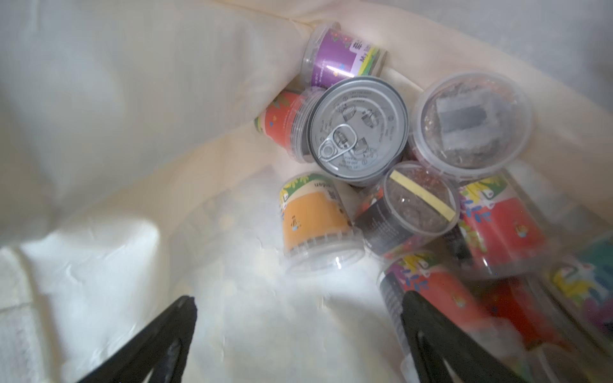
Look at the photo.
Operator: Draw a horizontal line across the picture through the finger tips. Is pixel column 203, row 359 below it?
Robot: yes
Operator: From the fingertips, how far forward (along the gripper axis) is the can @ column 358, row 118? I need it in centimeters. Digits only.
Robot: 11.3
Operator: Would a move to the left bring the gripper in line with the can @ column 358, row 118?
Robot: no
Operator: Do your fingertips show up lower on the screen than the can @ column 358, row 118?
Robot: yes
